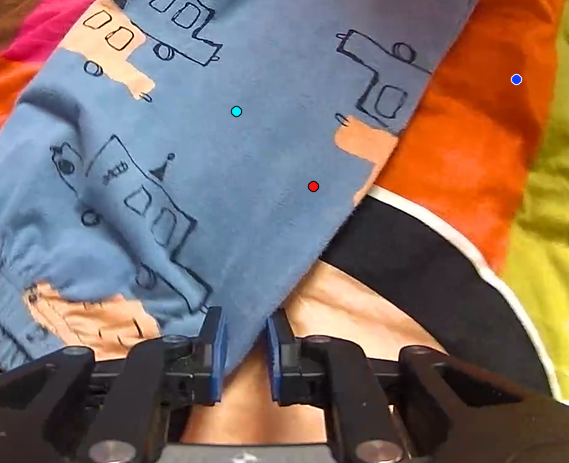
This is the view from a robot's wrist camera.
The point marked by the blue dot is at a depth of 180 mm.
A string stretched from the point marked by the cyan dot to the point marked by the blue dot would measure 128 mm.
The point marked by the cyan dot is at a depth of 185 mm.
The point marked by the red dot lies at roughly 174 mm from the camera.
